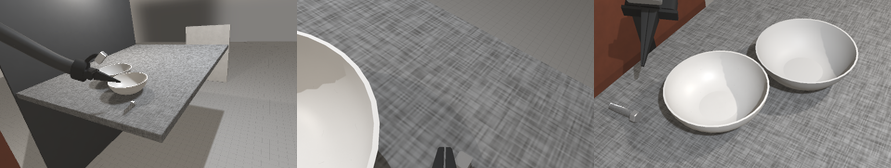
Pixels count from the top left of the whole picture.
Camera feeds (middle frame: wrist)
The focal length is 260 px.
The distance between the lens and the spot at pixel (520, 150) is 20.6cm.
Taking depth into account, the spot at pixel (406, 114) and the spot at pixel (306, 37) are 9.2cm apart.
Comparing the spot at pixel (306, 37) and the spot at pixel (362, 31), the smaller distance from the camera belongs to the spot at pixel (306, 37).
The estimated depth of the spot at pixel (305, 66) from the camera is 18.1cm.
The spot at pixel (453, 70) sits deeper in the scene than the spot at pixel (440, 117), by 4.1cm.
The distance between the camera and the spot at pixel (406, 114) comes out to 20.9cm.
